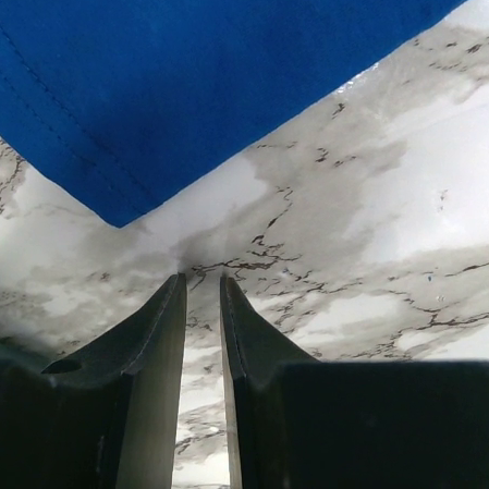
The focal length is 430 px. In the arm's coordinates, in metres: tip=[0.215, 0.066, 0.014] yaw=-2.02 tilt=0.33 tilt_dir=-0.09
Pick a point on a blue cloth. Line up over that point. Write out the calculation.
Blue cloth: at (124, 77)
Where the gripper would land: (202, 279)
Offset right in the image ≈ -0.017 m
Offset up in the image ≈ 0.070 m
Image right, in the arm's axes = (cos(yaw), sin(yaw)) = (cos(-2.02), sin(-2.02)) = (-0.434, -0.901)
Image up, in the arm's axes = (-sin(yaw), cos(yaw)) = (0.901, -0.434)
Move = offset right × image right + offset up × image up = -0.017 × (-0.434, -0.901) + 0.070 × (0.901, -0.434) = (0.070, -0.015) m
New position = tip + move = (0.215, 0.066) + (0.070, -0.015) = (0.285, 0.051) m
Length of the move = √(0.070² + (-0.015)²) = 0.072 m
Already lined up (within 0.02 m)? 0.072 ≥ 0.02, so no
